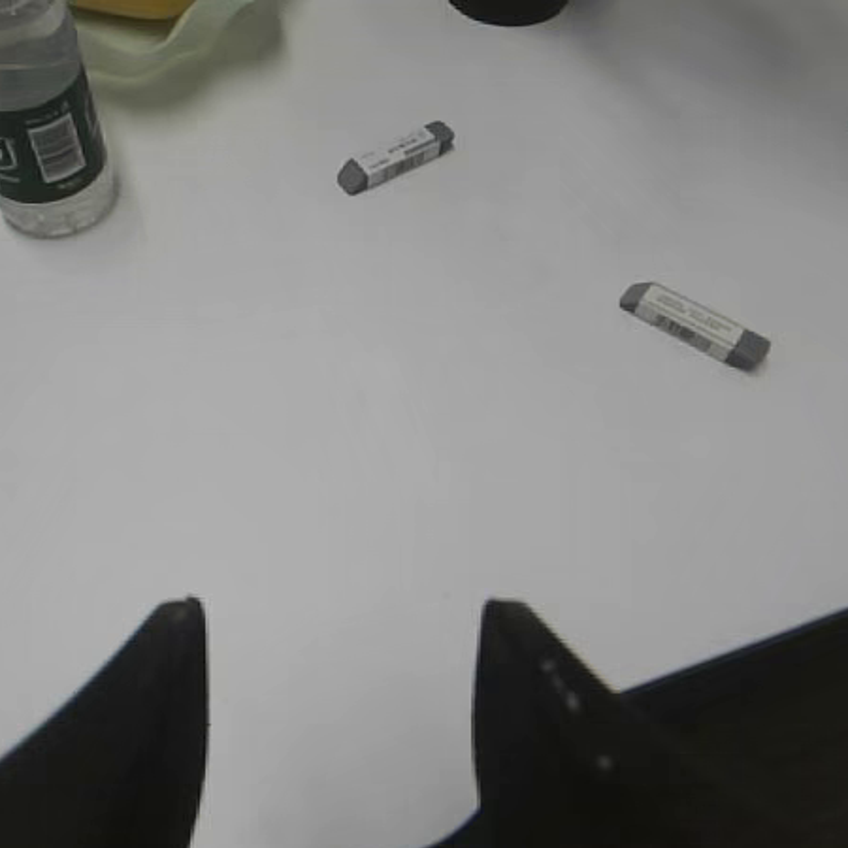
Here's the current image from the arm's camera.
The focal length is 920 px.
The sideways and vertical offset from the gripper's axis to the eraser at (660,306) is 148 mm right and 30 mm down.
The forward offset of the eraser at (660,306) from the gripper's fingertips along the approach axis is 308 mm.
